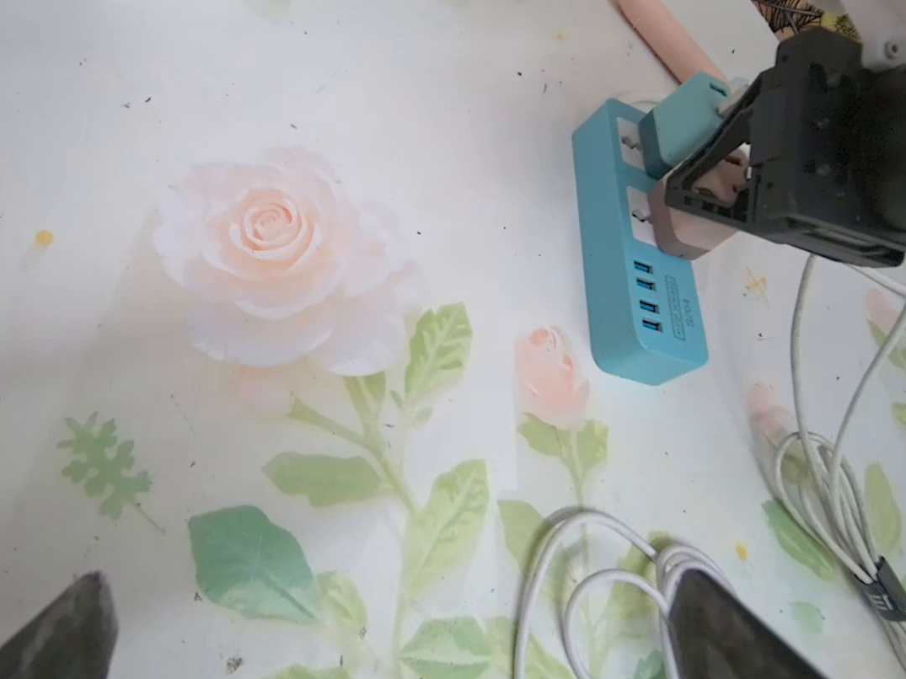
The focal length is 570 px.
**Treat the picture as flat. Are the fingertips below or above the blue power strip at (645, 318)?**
below

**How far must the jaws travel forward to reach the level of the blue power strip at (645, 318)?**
0.187 meters

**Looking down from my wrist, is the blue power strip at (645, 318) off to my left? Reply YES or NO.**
NO

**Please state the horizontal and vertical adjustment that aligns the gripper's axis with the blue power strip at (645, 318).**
right 0.124 meters; down 0.055 meters

